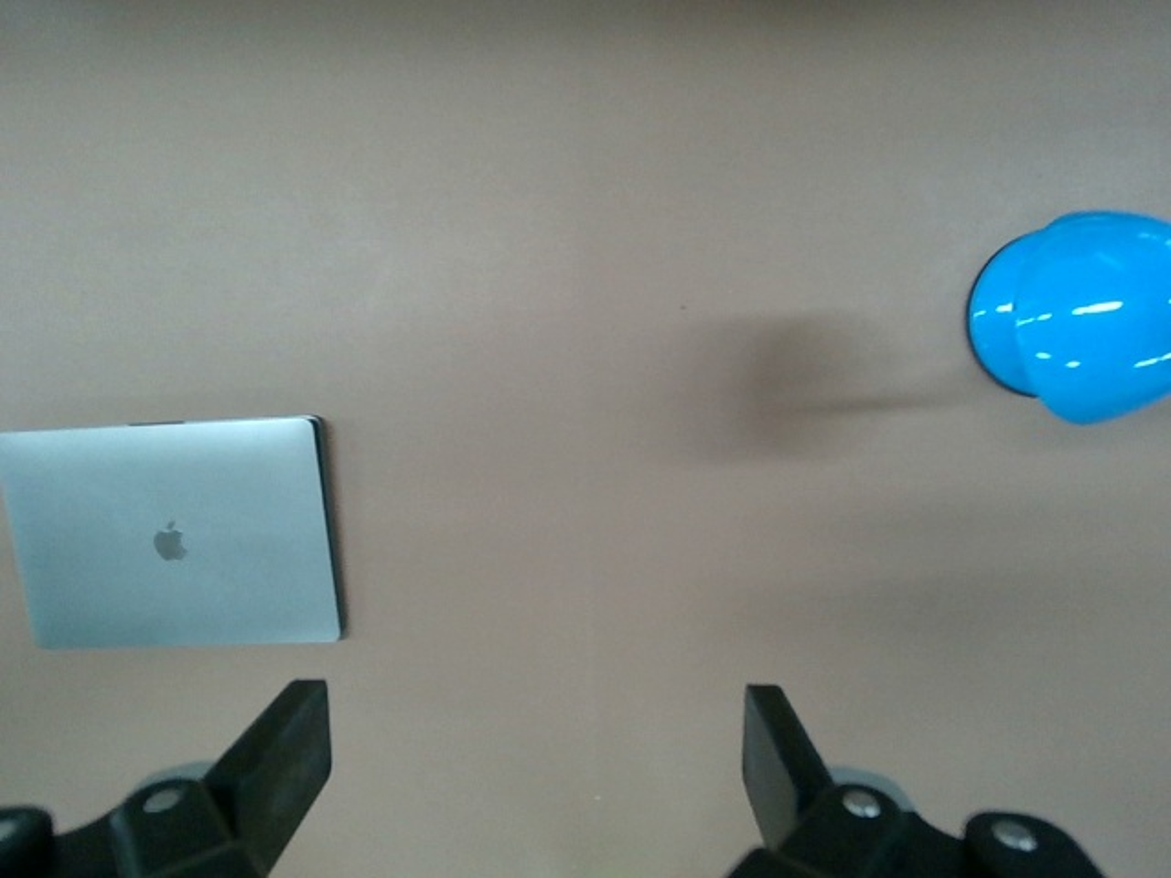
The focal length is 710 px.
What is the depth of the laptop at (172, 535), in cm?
69.4
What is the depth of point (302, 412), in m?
0.640
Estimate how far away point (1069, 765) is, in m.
0.646
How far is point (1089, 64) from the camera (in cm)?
56.9
